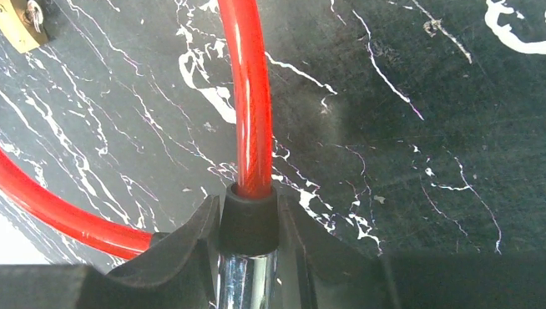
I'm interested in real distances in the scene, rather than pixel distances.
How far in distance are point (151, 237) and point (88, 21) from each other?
0.480 ft

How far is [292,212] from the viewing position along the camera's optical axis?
12.0 cm

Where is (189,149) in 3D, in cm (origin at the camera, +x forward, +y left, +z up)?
(24.1, 5.6, 0.4)

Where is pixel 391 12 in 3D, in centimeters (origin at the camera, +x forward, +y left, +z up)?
(13.8, -4.4, 5.3)

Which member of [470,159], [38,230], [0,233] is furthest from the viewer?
[0,233]

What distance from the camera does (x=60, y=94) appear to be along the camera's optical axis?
27.8 centimetres

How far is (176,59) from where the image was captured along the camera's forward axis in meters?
0.20

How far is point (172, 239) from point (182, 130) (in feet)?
0.48

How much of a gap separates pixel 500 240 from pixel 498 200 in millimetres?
24

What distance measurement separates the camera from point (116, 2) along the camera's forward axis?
7.77 inches

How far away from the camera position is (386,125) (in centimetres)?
16.6

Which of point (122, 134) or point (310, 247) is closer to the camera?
point (310, 247)

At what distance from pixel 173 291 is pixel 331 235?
5.2 cm

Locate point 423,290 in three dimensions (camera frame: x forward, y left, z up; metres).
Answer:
(0.033, -0.014, -0.012)

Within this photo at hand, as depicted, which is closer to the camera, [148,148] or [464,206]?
[464,206]

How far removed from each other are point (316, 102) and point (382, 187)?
0.06 meters

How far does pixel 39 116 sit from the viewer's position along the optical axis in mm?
315

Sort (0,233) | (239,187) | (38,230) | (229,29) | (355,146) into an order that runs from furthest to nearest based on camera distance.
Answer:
(0,233), (38,230), (355,146), (239,187), (229,29)

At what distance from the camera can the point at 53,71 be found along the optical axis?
264 millimetres

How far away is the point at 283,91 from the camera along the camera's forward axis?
181 millimetres

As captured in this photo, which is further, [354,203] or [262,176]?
[354,203]

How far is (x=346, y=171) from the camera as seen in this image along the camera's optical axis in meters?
0.19
